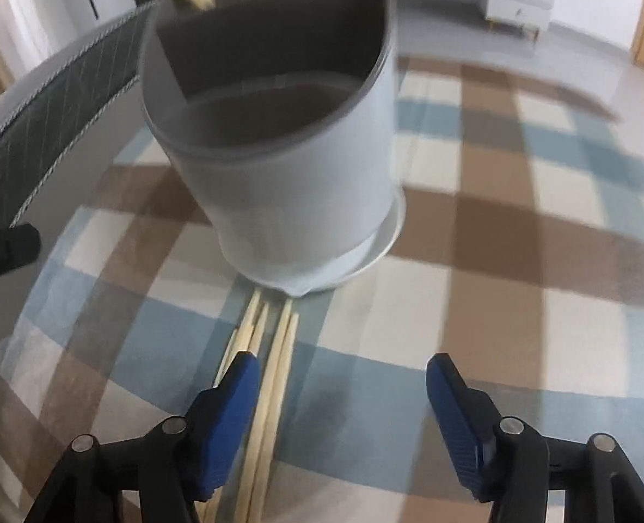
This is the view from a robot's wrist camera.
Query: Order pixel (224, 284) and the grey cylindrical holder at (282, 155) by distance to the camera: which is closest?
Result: The grey cylindrical holder at (282, 155) is the nearer one.
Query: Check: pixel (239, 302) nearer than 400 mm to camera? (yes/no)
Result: Yes
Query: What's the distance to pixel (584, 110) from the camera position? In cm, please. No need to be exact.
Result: About 27 cm from the camera.
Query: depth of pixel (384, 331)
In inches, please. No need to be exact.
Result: I'd estimate 7 in.
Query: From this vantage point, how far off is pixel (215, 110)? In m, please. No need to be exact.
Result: Maybe 0.12 m.
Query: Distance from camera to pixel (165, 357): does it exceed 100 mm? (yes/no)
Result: Yes
